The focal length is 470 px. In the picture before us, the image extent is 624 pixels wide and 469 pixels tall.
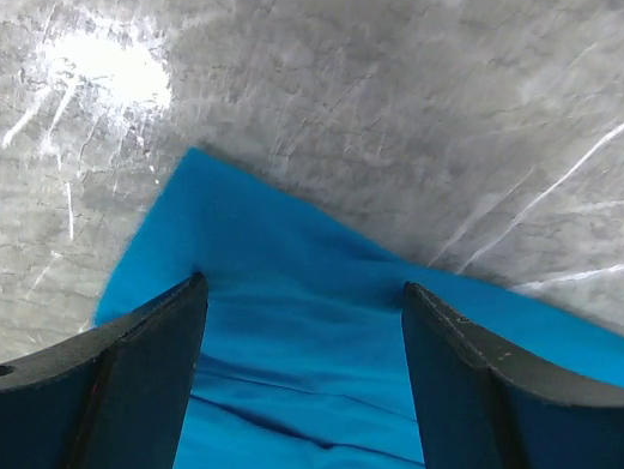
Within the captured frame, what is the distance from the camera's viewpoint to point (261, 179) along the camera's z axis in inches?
5.75

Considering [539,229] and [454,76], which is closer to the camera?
[454,76]

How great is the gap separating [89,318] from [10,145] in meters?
0.066

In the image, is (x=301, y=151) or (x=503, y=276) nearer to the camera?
(x=301, y=151)

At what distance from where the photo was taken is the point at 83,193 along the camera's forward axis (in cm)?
14.6

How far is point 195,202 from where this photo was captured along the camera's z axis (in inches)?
5.74

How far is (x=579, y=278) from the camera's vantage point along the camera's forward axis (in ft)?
0.564

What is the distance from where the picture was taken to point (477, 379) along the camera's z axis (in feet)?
0.255

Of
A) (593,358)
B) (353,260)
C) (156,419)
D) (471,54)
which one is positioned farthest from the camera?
(593,358)

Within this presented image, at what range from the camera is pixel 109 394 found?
0.279ft

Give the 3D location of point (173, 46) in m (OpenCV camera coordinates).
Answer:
(-0.037, -0.050, 0.125)

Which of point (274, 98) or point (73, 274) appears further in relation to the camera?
point (73, 274)

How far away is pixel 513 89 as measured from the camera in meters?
0.134

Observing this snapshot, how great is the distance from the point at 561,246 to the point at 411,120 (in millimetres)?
75

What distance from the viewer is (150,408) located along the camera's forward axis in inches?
4.11

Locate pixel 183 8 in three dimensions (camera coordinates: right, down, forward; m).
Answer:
(-0.033, -0.058, 0.121)

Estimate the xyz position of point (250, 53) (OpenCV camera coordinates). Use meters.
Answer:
(-0.016, -0.049, 0.127)

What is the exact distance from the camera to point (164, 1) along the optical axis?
0.392 feet

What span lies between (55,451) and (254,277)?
0.304 ft

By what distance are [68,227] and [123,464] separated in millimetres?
87

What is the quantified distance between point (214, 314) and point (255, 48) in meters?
0.091

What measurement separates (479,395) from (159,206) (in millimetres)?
110

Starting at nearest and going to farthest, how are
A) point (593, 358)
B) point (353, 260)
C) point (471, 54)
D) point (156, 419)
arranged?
point (156, 419), point (471, 54), point (353, 260), point (593, 358)
